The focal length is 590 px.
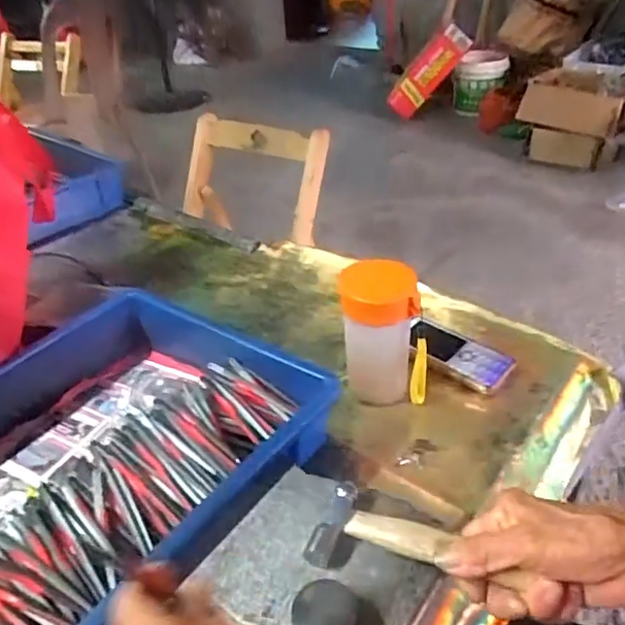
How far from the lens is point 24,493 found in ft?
1.672

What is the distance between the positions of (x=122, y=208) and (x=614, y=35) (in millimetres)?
2365

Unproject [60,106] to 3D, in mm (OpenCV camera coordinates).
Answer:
(-913, -745, 2145)

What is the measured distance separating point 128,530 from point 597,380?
481 millimetres

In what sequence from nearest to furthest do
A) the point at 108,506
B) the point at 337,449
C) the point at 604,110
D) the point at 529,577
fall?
the point at 529,577, the point at 108,506, the point at 337,449, the point at 604,110

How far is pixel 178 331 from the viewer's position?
609mm

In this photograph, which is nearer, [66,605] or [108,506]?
[66,605]

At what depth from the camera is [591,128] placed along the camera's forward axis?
239.3 centimetres

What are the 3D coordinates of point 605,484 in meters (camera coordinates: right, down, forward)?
(0.561, 0.328, 1.114)

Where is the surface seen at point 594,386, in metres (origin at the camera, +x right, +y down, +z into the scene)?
(0.290, 0.076, 0.600)

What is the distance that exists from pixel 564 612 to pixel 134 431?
0.328 meters

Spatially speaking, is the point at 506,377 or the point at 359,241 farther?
the point at 359,241

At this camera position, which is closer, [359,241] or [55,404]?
[55,404]

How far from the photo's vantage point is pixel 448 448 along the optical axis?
0.539 m

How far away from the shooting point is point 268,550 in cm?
39.6

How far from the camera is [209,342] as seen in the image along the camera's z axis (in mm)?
589

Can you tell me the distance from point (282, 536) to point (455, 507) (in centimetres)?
15.9

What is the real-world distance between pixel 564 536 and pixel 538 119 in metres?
2.464

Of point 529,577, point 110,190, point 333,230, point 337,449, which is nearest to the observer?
point 529,577

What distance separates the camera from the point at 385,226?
197.2cm

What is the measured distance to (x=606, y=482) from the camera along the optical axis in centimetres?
111.9

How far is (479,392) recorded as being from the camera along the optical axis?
582 mm

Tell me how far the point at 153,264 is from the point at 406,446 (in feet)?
1.578
